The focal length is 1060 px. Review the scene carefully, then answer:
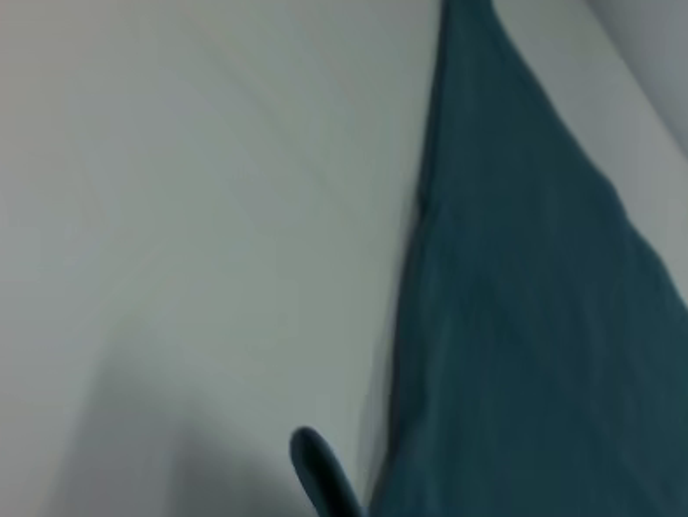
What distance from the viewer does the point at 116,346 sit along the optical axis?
244 millimetres

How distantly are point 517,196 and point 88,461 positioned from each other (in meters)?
0.355

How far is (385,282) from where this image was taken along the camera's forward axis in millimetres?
379

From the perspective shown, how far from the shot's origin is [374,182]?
0.409m

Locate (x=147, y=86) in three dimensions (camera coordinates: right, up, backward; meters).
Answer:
(-0.056, 0.049, -0.305)

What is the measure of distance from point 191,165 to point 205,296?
0.144ft

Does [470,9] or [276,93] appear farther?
[470,9]

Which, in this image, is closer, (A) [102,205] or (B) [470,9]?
(A) [102,205]

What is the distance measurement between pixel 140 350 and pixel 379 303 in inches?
5.22

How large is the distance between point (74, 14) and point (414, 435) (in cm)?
16.4

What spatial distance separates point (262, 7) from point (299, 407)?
164 millimetres

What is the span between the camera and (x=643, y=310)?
63.6 centimetres

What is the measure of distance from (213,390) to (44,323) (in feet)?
0.180

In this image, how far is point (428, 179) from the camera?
0.452 meters

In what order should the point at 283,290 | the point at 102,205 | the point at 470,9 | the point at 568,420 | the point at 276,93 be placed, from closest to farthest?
1. the point at 102,205
2. the point at 283,290
3. the point at 276,93
4. the point at 568,420
5. the point at 470,9

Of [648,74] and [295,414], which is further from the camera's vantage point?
[648,74]

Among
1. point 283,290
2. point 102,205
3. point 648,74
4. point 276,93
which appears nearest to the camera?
point 102,205

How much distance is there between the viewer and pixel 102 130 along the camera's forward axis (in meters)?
0.277

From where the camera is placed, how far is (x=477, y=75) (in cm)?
56.0

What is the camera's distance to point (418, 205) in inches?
17.20

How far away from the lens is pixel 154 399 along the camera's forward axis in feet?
0.812

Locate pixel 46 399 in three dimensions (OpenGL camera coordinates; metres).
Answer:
(-0.062, -0.029, -0.219)

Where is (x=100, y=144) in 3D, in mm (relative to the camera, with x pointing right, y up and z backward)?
(-63, 30, -274)
